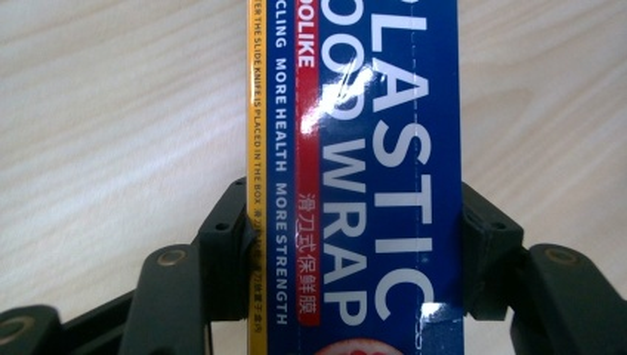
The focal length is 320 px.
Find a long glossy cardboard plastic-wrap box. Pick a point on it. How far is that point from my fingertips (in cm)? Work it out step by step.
Where the fingertips would meet: at (342, 196), depth ~ 11.2 cm
Long glossy cardboard plastic-wrap box: at (355, 179), depth ~ 7.6 cm
Forward = object depth - fingertip depth = 7.6 - 11.2 = -3.6 cm
Right of the fingertips ~ 0.0 cm
Down from the fingertips ~ -0.6 cm
Distance = sqrt(forward**2 + right**2 + down**2) = sqrt((-3.6)**2 + 0.0**2 + (-0.6)**2) = 3.6 cm
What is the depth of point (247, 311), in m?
0.074
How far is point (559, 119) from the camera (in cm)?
15.3
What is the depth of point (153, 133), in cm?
12.0
